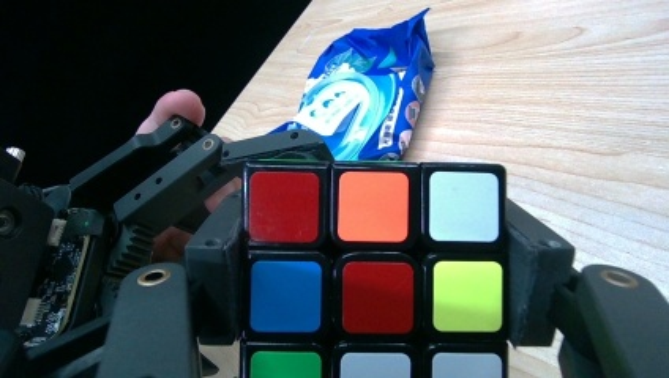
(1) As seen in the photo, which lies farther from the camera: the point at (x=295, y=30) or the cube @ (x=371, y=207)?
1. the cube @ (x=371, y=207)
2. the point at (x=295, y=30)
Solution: 2
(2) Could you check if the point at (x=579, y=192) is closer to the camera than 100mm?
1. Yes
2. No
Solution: 2
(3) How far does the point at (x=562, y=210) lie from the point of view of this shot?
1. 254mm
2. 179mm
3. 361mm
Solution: 2
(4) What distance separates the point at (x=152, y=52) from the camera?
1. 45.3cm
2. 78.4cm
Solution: 2
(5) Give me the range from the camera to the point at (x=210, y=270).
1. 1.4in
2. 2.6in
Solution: 2
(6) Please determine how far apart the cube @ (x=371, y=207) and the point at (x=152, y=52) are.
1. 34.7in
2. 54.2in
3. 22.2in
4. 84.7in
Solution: 1
